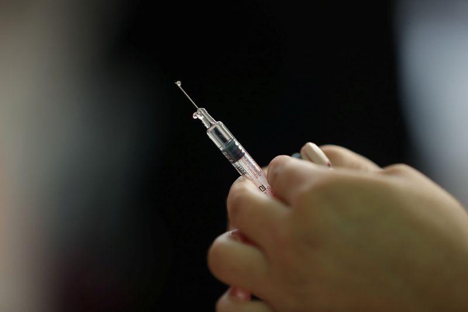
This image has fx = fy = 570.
**The syringe width in inches? Format: JSON**
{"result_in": 0.3}

**Estimate the camera's range to the syringe. (Unit: inches) Format: JSON**
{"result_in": 10.0}

